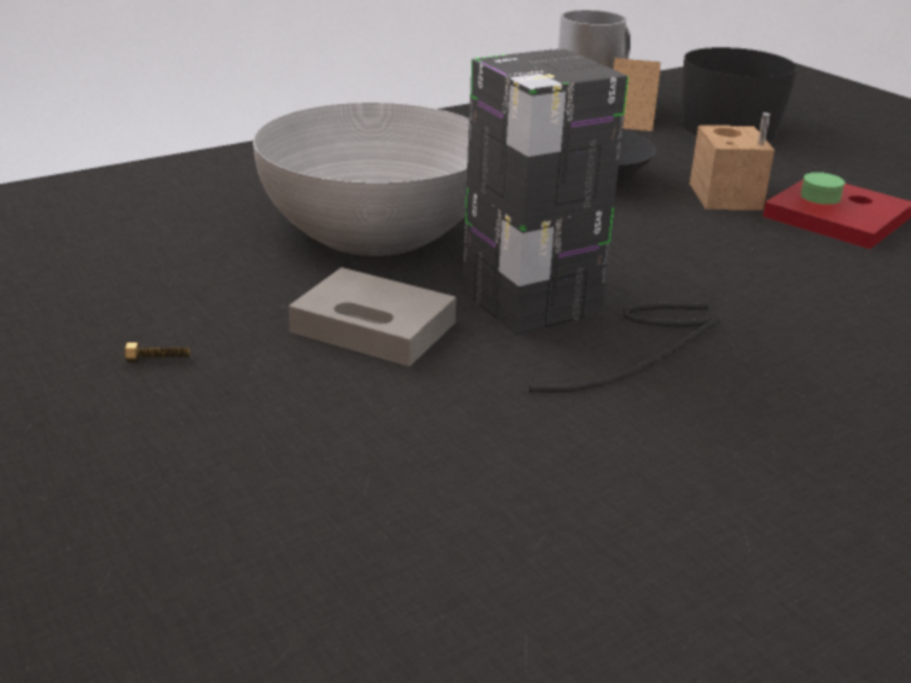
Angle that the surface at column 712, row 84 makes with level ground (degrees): 86°
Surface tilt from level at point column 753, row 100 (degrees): 85°
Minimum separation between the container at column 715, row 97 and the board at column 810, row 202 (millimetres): 140 mm
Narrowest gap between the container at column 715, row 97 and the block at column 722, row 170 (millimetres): 127 mm
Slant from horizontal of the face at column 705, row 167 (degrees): 89°
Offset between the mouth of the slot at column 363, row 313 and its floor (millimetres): 11 mm
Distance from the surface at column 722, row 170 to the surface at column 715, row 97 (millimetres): 213 mm
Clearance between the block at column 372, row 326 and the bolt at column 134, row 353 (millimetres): 80 mm
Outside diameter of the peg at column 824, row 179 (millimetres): 39 mm
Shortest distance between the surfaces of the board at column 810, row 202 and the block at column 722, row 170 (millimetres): 8 mm
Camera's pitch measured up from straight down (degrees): 60°
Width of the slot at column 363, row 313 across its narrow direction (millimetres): 20 mm
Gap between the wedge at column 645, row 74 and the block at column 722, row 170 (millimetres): 172 mm
